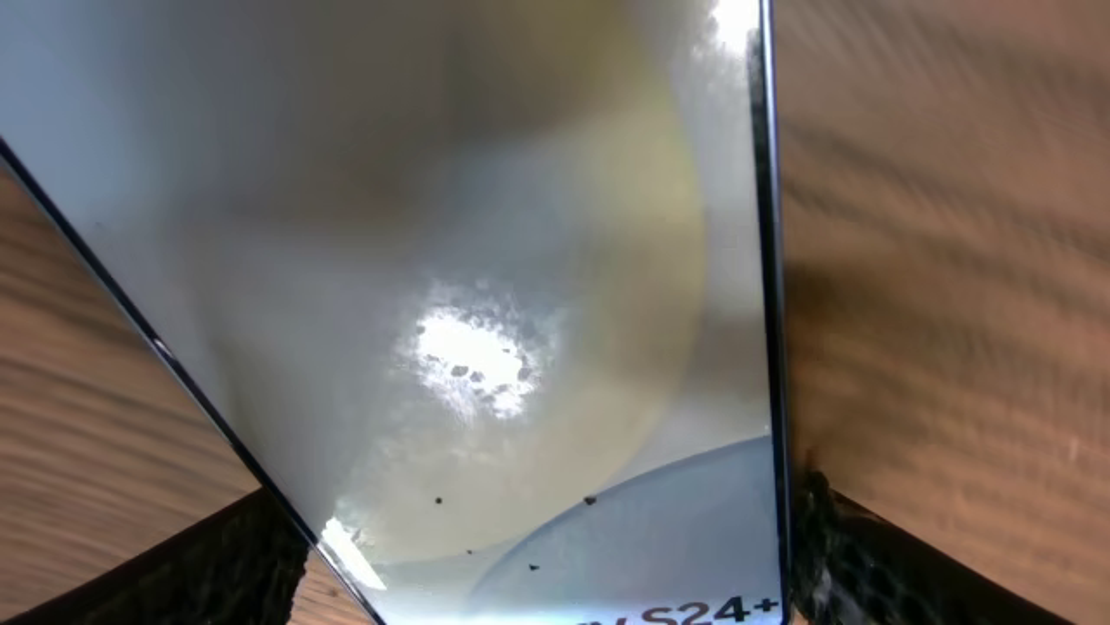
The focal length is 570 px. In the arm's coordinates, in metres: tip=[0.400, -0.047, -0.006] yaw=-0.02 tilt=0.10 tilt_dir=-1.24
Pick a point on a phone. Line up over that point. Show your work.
Phone: pixel (413, 207)
Spot straight below the gripper: (551, 513)
Error right in the picture ≈ -0.017 m
Error up in the picture ≈ 0.054 m
Picture right, in the arm's axes = (cos(yaw), sin(yaw)) = (cos(-0.02), sin(-0.02)) = (1.000, -0.020)
Picture up, in the arm's axes = (-sin(yaw), cos(yaw)) = (0.020, 1.000)
Move = error right × picture right + error up × picture up = -0.017 × (1.000, -0.020) + 0.054 × (0.020, 1.000) = (-0.016, 0.054) m
New position = tip + move = (0.400, -0.047) + (-0.016, 0.054) = (0.384, 0.007) m
Length of the move = √((-0.016)² + 0.054²) = 0.056 m
Lined up already (within 0.02 m)? 0.056 ≥ 0.02, so no
